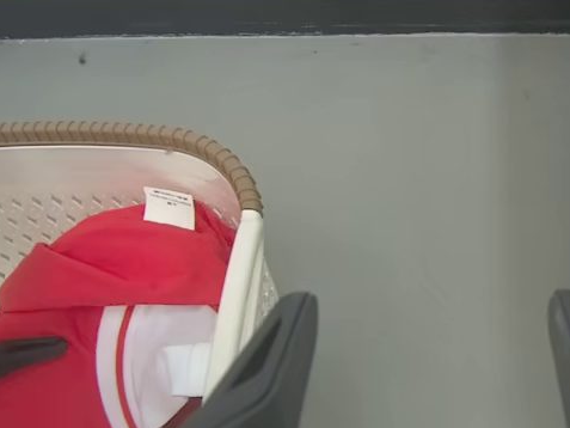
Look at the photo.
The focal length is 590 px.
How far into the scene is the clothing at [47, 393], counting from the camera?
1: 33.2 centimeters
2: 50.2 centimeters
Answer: 1: 33.2 centimeters
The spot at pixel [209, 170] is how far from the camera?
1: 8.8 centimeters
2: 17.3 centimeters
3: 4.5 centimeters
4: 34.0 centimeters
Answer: 4: 34.0 centimeters
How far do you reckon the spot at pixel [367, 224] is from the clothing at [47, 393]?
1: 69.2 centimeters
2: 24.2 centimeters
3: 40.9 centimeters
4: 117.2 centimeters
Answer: 2: 24.2 centimeters
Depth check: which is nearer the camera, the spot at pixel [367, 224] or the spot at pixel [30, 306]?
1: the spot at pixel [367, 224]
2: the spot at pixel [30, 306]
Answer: 2: the spot at pixel [30, 306]
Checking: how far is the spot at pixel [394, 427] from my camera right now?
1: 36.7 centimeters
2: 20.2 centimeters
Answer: 1: 36.7 centimeters
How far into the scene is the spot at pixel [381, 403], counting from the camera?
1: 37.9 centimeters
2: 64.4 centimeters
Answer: 1: 37.9 centimeters
